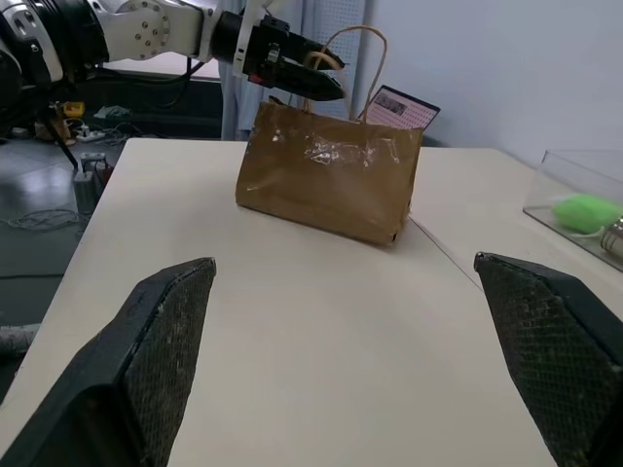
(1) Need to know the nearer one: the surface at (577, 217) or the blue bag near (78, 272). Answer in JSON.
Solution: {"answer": null}
(2) i need the depth for the surface at (605, 410)
(in mm) A rough figure will do. Answer in JSON.
Solution: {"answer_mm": 60}
(3) Less than 200 millimeters between the lens and the bag near (332, 180)? Answer in JSON.
Solution: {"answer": false}
